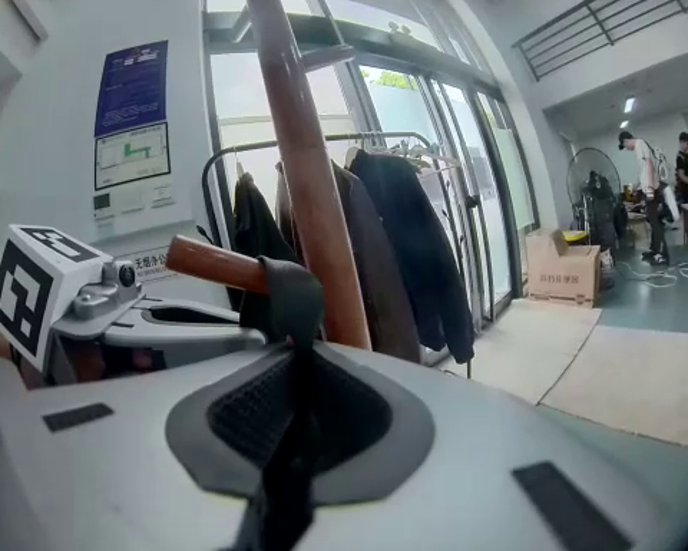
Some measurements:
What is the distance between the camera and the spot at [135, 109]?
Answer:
Estimated at 40.9 centimetres.
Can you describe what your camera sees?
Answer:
A gripper is close to a brown wooden stand with a dark strip of material over its peg, with a rack of dark jackets, glass doors, a cardboard box and people in the background.
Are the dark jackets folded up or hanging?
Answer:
Hanging on a rack
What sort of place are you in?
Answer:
I'm indoors in a bright room with white walls, large glass doors and a grey-green floor.
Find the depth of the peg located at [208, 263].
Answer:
The peg located at [208, 263] sits about 9.9 centimetres away.
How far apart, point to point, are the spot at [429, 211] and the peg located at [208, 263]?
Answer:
62.9 centimetres
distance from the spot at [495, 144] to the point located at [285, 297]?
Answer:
I get 281.0 centimetres.
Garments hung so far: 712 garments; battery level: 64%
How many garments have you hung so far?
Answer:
I have hung 712 garments so far.
